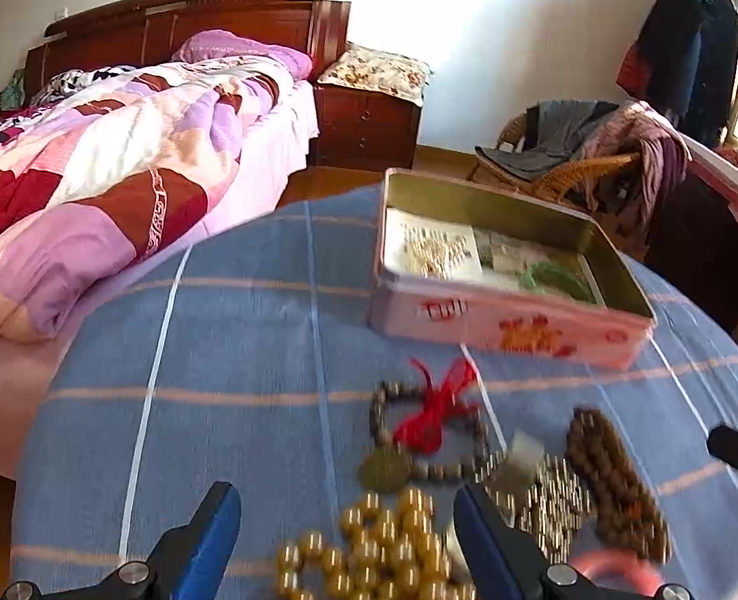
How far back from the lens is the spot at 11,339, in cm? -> approx. 38.7 cm
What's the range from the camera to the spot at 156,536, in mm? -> approx. 133 mm
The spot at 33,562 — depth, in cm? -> approx. 10.6 cm
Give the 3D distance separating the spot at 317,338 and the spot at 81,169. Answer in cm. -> approx. 66.4 cm
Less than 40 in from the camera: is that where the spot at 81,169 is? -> yes
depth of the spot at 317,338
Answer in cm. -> approx. 24.6 cm
